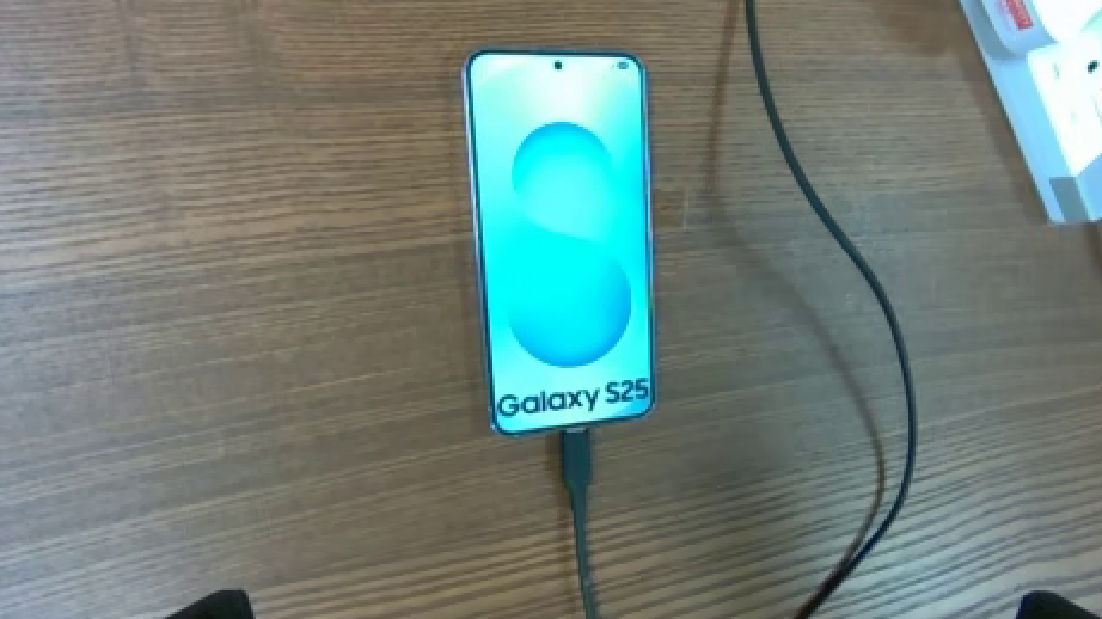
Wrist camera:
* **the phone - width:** 69 millimeters
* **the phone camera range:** 293 millimeters
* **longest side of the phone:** 144 millimeters
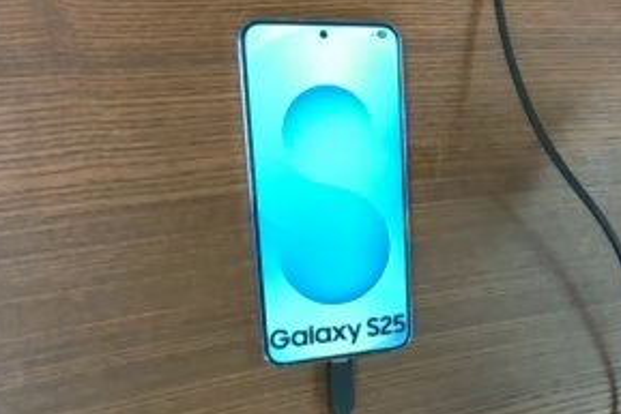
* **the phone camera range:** 293 millimeters
